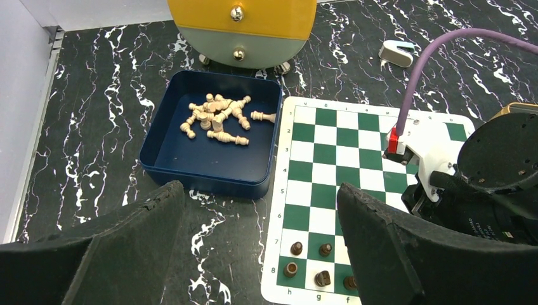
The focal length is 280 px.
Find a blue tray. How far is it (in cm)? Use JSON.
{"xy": [217, 168], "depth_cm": 42.9}
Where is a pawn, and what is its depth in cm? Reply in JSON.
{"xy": [185, 126], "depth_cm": 45.0}
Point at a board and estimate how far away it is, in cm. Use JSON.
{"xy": [333, 131], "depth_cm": 46.4}
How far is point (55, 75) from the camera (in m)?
0.52
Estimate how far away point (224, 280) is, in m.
0.35
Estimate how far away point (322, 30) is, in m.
0.59
